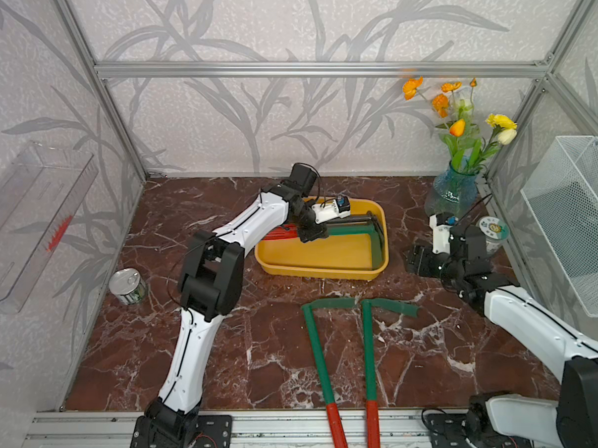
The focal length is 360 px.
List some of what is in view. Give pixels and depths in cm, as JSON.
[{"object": "tin can", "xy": [126, 284], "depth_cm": 91.9}, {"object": "artificial flower bouquet", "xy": [468, 147], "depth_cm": 96.5}]
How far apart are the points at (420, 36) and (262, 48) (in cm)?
40.3
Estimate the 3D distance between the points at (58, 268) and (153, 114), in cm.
49.9
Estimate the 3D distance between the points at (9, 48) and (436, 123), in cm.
106.8
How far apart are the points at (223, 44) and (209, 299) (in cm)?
66.0
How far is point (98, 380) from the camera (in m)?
0.83
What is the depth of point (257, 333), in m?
0.90
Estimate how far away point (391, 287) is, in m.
0.97
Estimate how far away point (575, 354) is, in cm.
45.6
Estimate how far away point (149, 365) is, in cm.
84.7
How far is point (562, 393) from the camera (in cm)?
44.9
